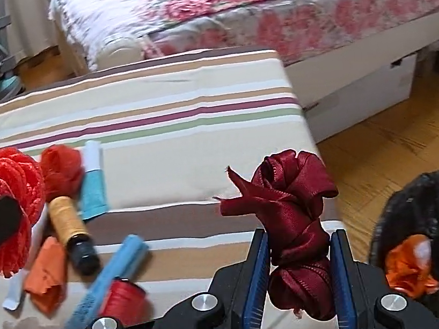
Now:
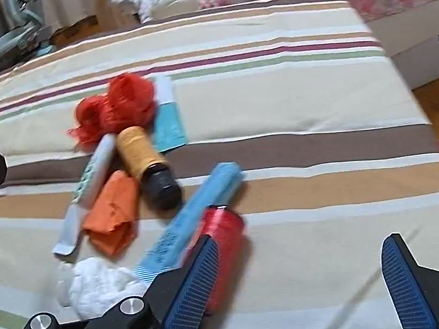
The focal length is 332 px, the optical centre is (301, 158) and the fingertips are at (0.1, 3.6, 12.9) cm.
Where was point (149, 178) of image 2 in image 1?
[73, 247]
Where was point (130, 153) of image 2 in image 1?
[58, 223]
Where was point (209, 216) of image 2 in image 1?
[115, 287]
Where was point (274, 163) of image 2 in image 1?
[177, 234]
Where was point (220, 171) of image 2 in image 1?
[128, 244]
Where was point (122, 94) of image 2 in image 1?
[50, 166]
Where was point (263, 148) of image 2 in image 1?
[170, 218]
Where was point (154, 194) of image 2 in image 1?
[76, 262]
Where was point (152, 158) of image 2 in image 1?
[75, 228]
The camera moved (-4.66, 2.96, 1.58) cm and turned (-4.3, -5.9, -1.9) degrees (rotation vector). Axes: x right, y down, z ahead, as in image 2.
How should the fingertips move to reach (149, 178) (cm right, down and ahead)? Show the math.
Match in image 1: (73, 247)
Lens distortion: too large to triangulate
Depth by eye: about 18.1 cm
Right of the camera: about -9.0 cm
Down from the camera: about 1.2 cm
From the fingertips = (right, down, depth) - fingertips = (-9.0, 1.2, 18.1) - (0.1, 3.6, 12.9) = (-9.1, -2.4, 5.2) cm
Would the fingertips close on that exact spot? no
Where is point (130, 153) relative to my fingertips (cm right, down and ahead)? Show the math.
Match in image 1: (58, 223)
Lens distortion: too large to triangulate
Depth by eye: about 19.2 cm
Right of the camera: about -11.0 cm
Down from the camera: about -0.3 cm
From the fingertips = (right, down, depth) - fingertips = (-11.0, -0.3, 19.2) - (0.1, 3.6, 12.9) = (-11.1, -3.9, 6.3) cm
Would the fingertips close on that exact spot? no
